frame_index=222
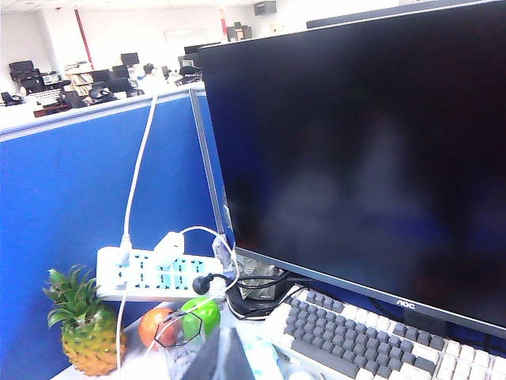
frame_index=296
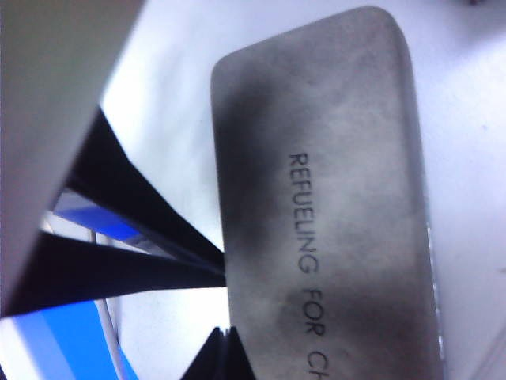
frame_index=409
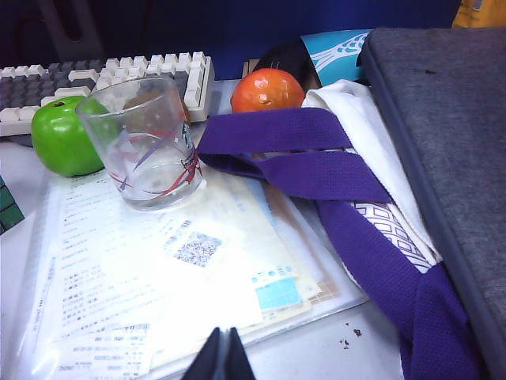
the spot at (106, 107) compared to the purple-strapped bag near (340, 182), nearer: The purple-strapped bag near (340, 182).
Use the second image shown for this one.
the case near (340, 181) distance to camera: 10.3 centimetres.
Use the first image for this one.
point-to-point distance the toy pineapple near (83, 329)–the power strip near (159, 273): 16.5 centimetres.
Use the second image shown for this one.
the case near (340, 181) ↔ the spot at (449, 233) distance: 4.7 centimetres.
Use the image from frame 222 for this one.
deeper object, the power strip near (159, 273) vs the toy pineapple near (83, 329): The power strip.
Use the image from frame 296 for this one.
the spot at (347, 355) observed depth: 10.3 centimetres.
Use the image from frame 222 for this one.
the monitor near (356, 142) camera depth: 42.6 centimetres.
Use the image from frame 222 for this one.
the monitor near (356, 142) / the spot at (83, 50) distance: 682.3 centimetres.
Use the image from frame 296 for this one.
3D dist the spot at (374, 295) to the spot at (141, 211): 7.0 centimetres.
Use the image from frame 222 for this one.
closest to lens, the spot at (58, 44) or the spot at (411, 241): The spot at (411, 241).
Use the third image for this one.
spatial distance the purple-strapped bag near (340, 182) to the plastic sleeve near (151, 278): 14.6 centimetres.
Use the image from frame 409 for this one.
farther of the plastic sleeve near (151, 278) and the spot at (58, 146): The spot at (58, 146).
